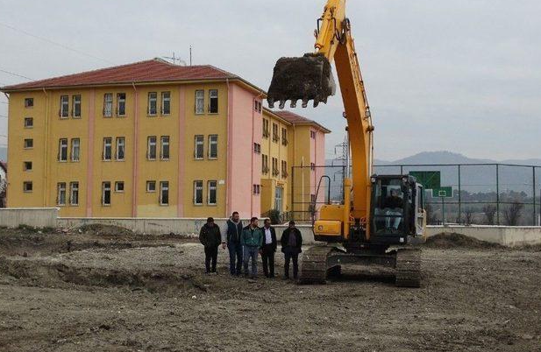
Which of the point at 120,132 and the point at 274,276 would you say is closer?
the point at 274,276

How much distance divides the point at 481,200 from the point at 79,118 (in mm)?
26579

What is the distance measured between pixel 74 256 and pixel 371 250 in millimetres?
10985

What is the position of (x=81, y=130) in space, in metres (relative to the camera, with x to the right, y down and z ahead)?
(-12.61, -3.01, 46.96)

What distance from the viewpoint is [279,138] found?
5850 centimetres

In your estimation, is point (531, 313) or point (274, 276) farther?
point (274, 276)

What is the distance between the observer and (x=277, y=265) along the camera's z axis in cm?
2270

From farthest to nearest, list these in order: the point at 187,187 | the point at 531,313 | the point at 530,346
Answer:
the point at 187,187, the point at 531,313, the point at 530,346

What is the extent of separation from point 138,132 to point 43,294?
1268 inches

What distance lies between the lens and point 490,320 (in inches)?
476

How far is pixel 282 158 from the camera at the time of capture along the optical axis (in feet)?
196

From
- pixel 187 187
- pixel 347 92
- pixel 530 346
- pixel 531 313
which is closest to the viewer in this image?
pixel 530 346

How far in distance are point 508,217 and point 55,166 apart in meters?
28.9

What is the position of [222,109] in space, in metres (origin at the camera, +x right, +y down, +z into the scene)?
(-3.04, -4.24, 44.51)

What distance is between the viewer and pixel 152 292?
52.5 feet

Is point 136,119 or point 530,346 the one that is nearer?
point 530,346

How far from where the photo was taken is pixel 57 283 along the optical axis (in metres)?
16.9

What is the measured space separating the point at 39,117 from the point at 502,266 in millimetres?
34674

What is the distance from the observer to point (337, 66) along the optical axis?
16514mm

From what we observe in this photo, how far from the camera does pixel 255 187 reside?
160 feet

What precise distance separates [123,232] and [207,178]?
7336 mm

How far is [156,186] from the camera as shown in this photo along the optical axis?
4533 cm

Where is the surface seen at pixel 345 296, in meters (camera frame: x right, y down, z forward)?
(1.60, 2.59, 15.17)
